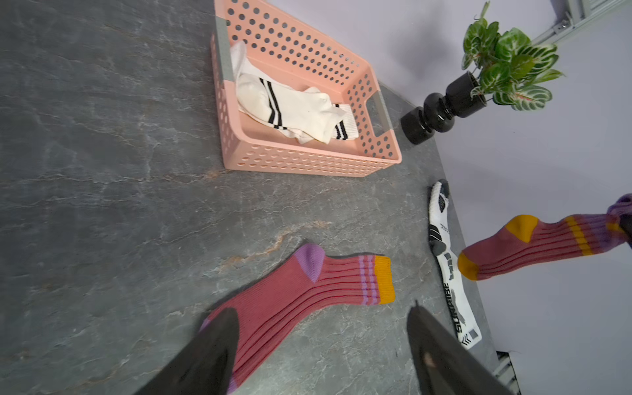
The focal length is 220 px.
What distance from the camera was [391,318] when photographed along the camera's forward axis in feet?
1.233

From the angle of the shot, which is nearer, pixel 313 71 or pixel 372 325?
pixel 372 325

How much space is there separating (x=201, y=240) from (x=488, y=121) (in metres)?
0.819

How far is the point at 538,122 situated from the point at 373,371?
71.6cm

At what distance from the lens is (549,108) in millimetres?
581

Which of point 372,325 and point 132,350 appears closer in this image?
point 132,350

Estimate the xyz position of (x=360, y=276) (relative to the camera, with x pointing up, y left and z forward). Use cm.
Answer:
(-12.0, -6.7, 35.2)

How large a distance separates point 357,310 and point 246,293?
0.586ft

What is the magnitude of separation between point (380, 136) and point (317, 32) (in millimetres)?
196

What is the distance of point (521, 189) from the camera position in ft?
1.962

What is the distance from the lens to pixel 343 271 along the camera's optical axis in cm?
33.5

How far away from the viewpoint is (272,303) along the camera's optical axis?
259mm

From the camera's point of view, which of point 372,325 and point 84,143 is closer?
point 84,143

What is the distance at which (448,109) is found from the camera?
559 mm

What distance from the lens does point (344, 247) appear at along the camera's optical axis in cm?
36.2

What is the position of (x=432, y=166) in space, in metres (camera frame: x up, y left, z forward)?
(0.081, -0.349, 0.681)

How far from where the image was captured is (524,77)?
0.421 m

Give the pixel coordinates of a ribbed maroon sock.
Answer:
(533, 246)
